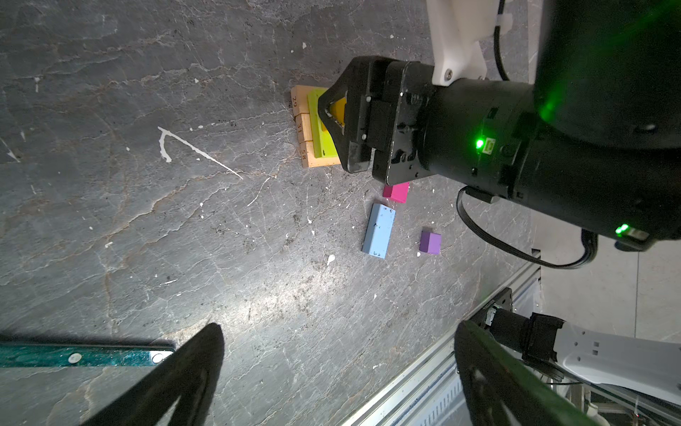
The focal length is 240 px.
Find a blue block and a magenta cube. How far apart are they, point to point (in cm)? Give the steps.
Blue block: at (381, 218), depth ≈ 30.0 cm
Magenta cube: at (396, 192), depth ≈ 31.2 cm
Gap in the image plane ≈ 3.6 cm
Depth gap = 31.2 - 30.0 = 1.2 cm
Distance = √(gap in the image plane² + depth gap²) = √(3.6² + 1.2²) = 3.8 cm
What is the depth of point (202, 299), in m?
0.204
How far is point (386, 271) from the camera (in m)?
0.330
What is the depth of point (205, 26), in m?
0.197
